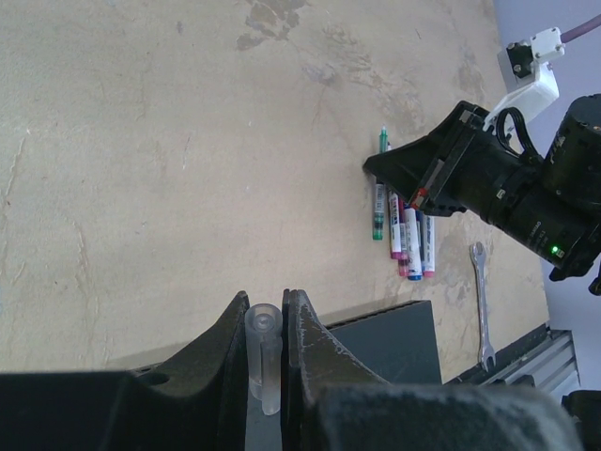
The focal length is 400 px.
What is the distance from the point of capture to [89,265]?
252 mm

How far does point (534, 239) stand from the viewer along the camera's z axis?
302 mm

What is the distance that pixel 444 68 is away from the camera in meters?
0.58

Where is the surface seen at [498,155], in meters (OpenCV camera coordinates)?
(0.161, -0.057, 0.329)

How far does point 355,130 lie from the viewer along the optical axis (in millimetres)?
435

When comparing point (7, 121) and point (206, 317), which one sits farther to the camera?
point (206, 317)

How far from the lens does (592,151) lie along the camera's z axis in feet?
0.80

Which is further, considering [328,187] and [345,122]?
[345,122]

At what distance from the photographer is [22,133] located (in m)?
0.24

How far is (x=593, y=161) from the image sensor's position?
0.25m

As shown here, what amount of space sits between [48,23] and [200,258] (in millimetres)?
183

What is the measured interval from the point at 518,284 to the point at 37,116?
66.3 centimetres

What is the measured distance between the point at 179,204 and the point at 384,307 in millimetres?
243

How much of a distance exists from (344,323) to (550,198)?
0.19 m

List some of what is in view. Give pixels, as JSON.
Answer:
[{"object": "clear pen cap", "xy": [264, 327]}]

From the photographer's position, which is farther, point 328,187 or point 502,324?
point 502,324

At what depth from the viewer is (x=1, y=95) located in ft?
0.77

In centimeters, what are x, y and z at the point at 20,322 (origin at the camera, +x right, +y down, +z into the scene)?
(-16.0, 5.5, 22.5)
